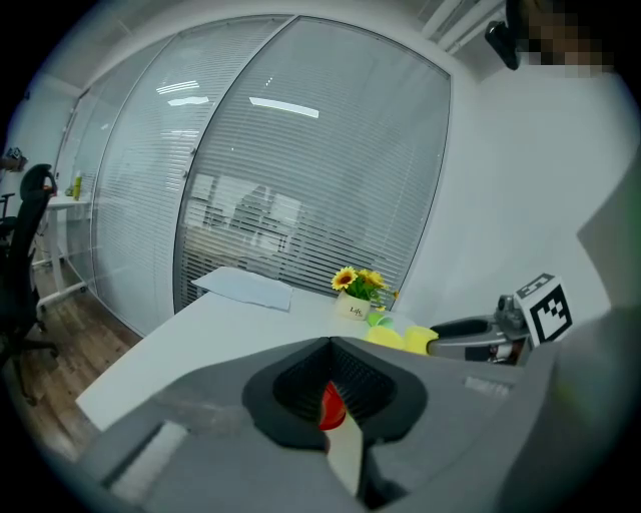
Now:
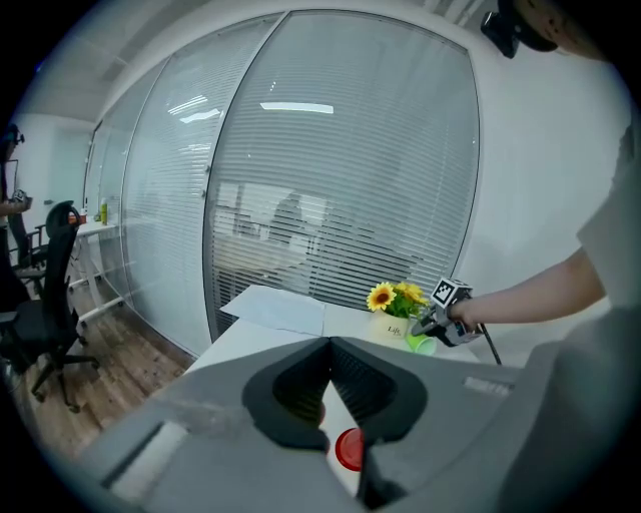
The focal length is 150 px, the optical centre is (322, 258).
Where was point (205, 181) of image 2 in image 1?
[187, 167]
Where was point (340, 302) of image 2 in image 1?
[306, 287]
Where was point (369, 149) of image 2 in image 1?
[343, 152]
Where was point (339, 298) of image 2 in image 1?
[306, 284]
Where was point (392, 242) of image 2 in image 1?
[356, 235]
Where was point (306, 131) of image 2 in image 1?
[291, 130]
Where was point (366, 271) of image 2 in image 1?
[332, 259]
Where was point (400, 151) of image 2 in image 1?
[370, 157]
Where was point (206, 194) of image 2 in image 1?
[187, 180]
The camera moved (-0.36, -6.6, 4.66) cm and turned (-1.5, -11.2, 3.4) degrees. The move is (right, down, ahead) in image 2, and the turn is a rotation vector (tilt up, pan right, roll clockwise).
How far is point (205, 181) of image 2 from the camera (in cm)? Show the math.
In image 1: (187, 167)
Lens distortion: too large to triangulate
Depth by eye: about 50.2 cm
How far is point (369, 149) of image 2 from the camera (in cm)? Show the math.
In image 1: (343, 152)
Lens distortion: too large to triangulate
Depth by eye: about 45.5 cm
